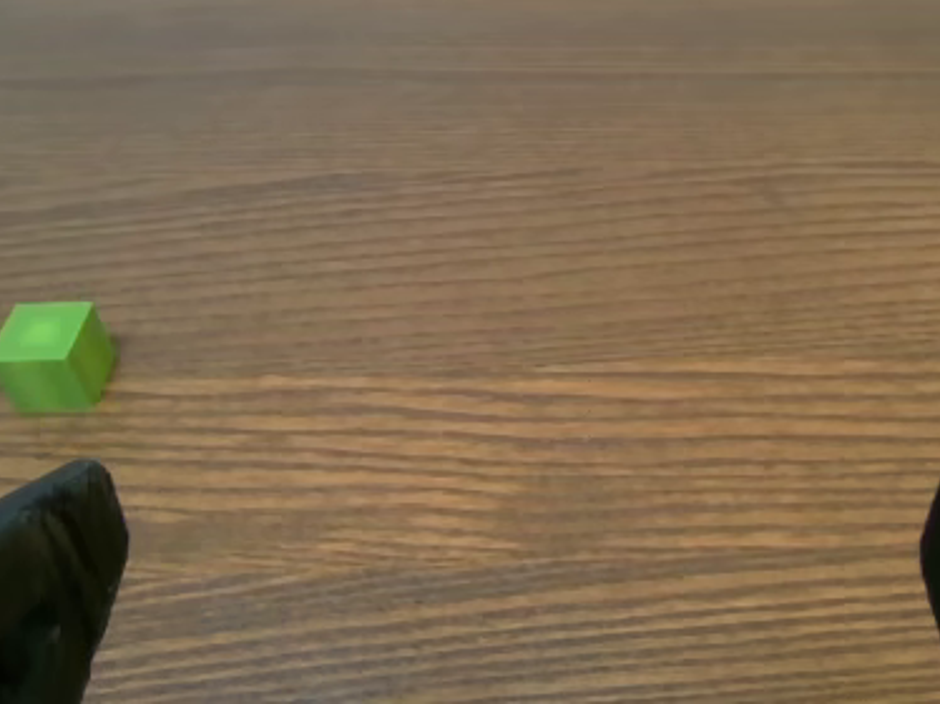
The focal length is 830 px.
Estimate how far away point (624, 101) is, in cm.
43.3
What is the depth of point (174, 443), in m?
0.267
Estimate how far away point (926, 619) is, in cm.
22.5
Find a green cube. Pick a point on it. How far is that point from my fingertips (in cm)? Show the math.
Where the fingertips would meet: at (521, 513), depth ≈ 9.9 cm
Green cube: at (51, 355), depth ≈ 26.6 cm
Forward = object depth − fingertip depth = 26.6 − 9.9 = 16.7 cm
Right of the fingertips ≈ -15.2 cm
Down from the fingertips ≈ 0.1 cm
Distance = √(forward² + right² + down²) = √(16.7² + (-15.2)² + 0.1²) = 22.6 cm
